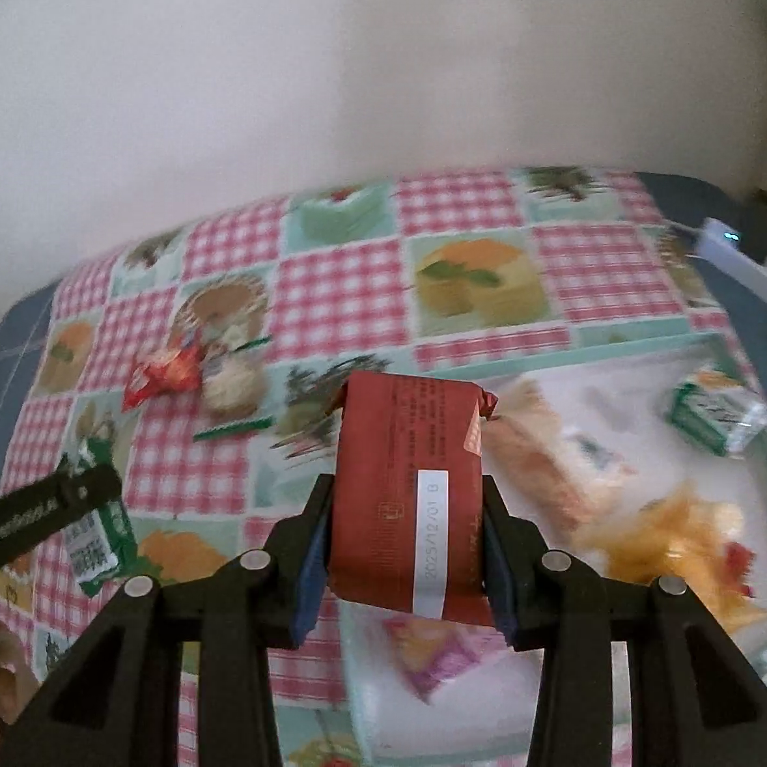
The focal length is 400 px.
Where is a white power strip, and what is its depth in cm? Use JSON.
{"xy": [713, 236], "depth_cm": 29.6}
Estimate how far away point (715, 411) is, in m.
0.20
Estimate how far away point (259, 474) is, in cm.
26.0
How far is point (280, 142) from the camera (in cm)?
37.3
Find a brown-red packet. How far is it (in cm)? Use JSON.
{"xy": [409, 491], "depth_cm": 10.3}
